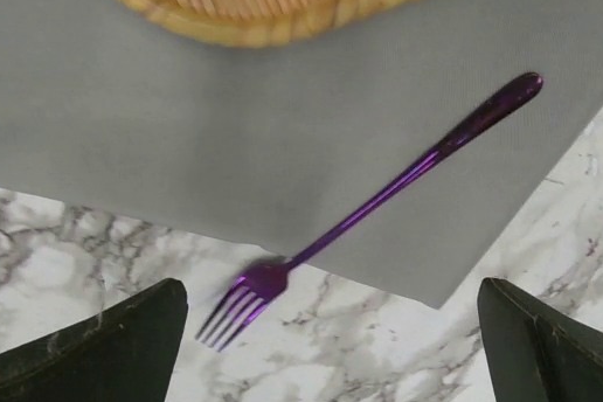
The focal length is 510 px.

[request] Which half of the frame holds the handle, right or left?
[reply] right
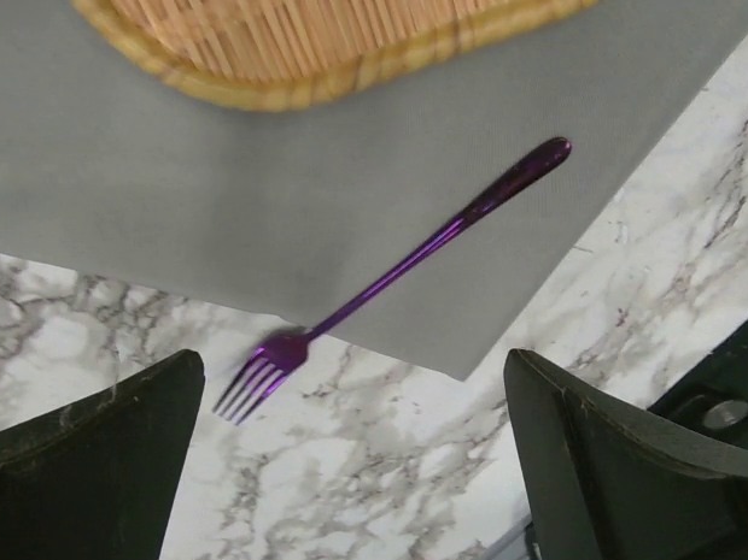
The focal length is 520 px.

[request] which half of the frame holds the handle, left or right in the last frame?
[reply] right
